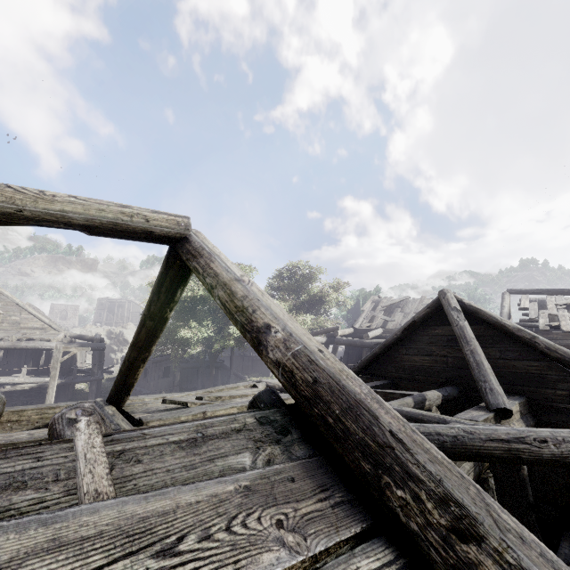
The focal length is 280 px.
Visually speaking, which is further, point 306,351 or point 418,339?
point 418,339

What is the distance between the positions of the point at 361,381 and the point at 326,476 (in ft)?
1.87

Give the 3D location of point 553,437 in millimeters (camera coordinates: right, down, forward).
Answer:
(3311, 1883, 3514)

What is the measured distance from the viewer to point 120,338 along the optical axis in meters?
41.8

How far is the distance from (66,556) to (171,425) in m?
0.73

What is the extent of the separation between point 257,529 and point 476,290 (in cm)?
6243

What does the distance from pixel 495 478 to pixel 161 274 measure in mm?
11098

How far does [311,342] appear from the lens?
6.89 feet

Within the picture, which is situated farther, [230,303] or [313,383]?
[230,303]

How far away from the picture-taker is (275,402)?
6.96 feet

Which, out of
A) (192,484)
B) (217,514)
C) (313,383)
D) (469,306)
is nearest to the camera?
(217,514)

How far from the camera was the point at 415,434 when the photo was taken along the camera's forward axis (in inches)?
59.6

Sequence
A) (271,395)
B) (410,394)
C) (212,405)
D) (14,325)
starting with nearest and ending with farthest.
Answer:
(271,395) → (212,405) → (410,394) → (14,325)

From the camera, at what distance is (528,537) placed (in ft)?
3.77

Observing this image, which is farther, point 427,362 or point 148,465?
point 427,362

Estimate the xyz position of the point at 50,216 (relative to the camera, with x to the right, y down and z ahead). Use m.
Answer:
(-2.53, -0.74, 3.08)

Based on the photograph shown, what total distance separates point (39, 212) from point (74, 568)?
338 cm

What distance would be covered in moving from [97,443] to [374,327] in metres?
21.6

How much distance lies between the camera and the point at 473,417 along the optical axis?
5762 millimetres

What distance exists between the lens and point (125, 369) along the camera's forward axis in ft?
18.7

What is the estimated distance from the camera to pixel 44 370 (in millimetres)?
28078

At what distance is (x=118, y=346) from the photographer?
41.5 m

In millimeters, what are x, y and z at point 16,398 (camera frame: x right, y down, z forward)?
(-18564, 7850, 19703)
